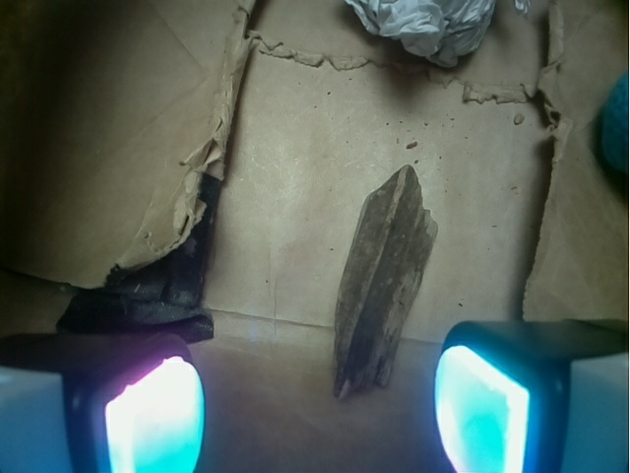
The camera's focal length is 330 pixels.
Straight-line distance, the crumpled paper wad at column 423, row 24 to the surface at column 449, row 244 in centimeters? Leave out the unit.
6.4

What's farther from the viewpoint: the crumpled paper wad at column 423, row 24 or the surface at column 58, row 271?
surface at column 58, row 271

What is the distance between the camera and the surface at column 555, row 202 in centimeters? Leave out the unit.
10.1

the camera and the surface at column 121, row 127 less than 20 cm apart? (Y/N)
Y

